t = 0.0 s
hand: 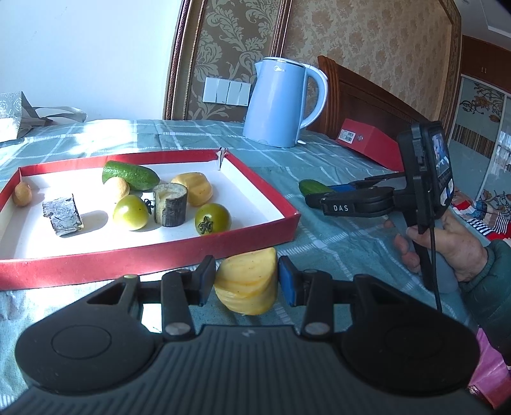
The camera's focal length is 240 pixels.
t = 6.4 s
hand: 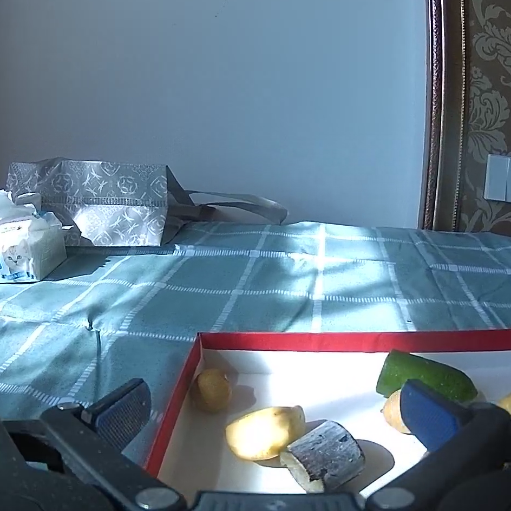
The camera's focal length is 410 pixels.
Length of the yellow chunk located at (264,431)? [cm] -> 4.6 cm
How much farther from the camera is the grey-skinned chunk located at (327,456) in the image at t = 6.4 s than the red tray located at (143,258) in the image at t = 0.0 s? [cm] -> 3.0 cm
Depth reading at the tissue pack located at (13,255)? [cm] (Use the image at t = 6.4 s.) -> 43.9 cm
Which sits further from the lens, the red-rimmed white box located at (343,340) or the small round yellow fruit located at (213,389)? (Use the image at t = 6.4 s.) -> the red-rimmed white box
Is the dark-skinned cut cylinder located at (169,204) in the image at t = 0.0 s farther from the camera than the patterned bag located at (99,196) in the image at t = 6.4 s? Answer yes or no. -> no
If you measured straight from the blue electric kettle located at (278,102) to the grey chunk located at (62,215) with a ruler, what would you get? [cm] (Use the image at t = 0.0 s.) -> 53.2 cm
